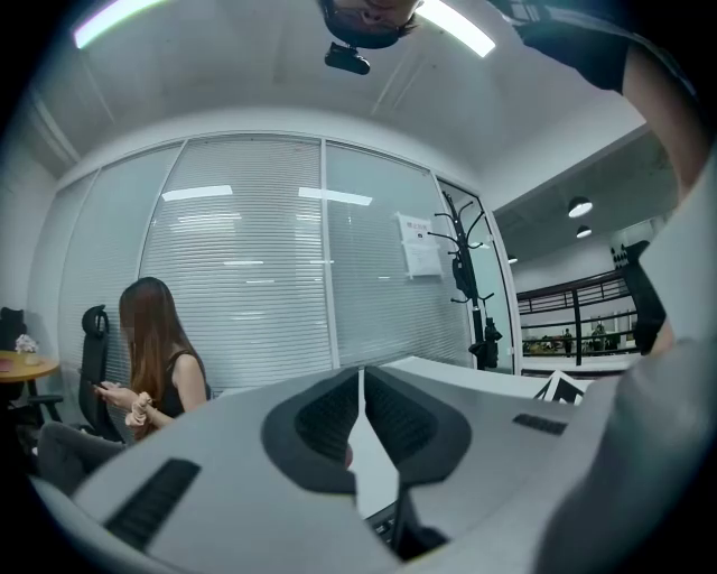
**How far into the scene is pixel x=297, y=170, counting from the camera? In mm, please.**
946mm

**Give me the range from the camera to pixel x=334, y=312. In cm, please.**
84.7cm

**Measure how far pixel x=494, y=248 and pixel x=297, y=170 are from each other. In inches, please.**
87.2in

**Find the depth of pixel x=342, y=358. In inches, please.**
32.2in

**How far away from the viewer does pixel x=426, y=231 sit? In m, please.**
1.221m

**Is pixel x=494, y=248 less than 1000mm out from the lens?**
no

